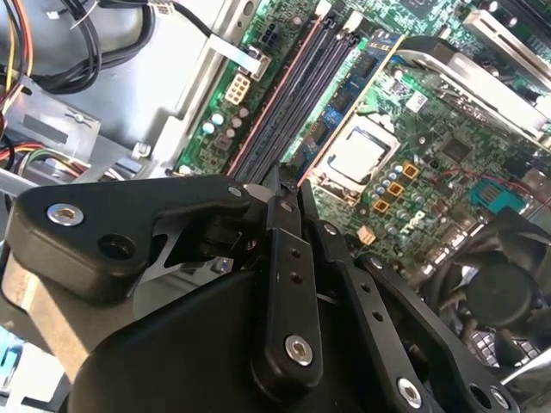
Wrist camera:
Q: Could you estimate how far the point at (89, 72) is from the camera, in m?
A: roughly 0.228 meters
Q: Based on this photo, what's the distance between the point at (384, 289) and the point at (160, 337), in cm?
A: roughly 7.3 centimeters
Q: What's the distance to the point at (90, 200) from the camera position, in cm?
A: roughly 7.6 centimeters
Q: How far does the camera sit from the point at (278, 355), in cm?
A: roughly 6.0 centimeters
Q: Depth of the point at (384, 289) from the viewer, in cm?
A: roughly 10.8 centimeters
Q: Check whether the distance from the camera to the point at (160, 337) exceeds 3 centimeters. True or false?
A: true
